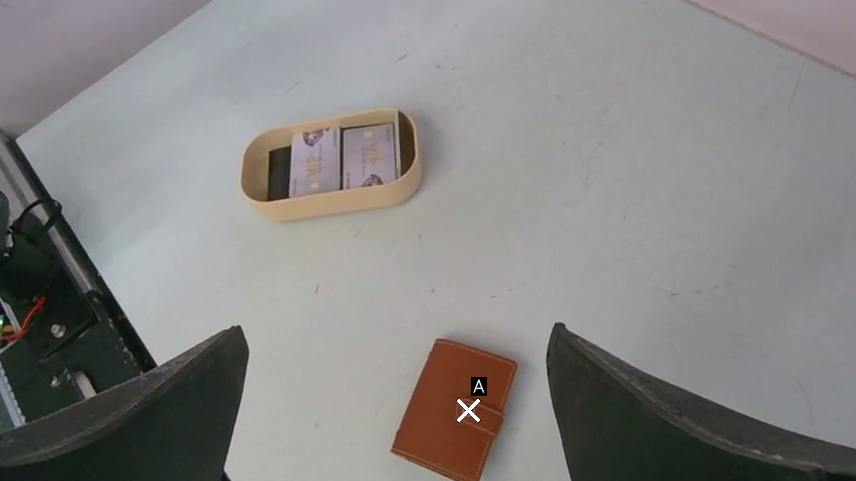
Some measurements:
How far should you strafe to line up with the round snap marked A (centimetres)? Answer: 5.5 cm to the right
